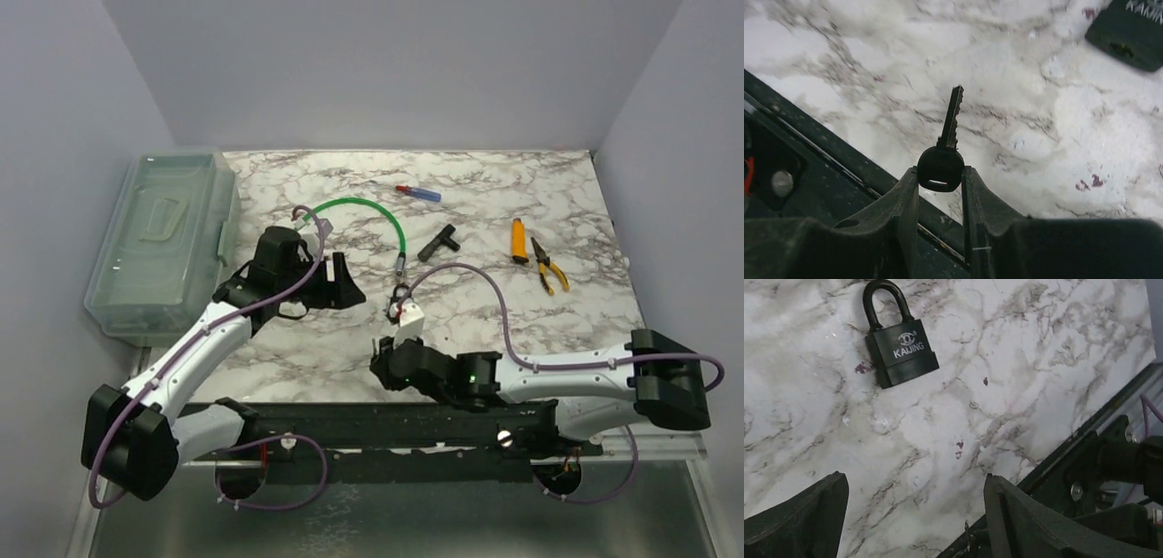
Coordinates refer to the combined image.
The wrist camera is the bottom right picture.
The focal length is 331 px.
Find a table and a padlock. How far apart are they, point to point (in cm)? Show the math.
Table: pixel (759, 403), depth ≈ 24.2 cm
Padlock: pixel (901, 344), depth ≈ 27.9 cm
Offset across the image ≈ 11.5 cm
Depth offset = 27.9 - 24.2 = 3.7 cm
Total distance = √(offset across the image² + depth offset²) = √(11.5² + 3.7²) = 12.1 cm
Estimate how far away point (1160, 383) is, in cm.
65.8
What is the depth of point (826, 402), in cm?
27.1
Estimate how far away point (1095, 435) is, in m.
0.521
